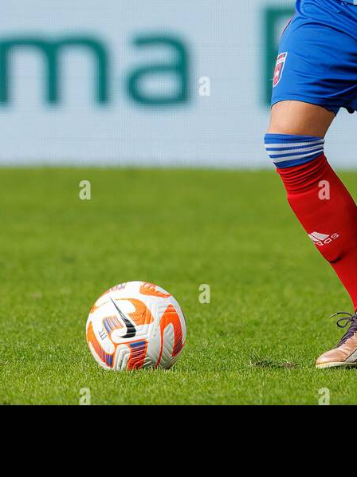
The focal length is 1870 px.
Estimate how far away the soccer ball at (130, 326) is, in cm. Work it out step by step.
Edges: (85, 327), (186, 327)
Real size ≈ 34.2 cm
Apparent size = 186 - 85 = 101 px
Distance from the camera = focal length * real size / apparent size = 1870 * 34.2 / 101 = 633.2 cm
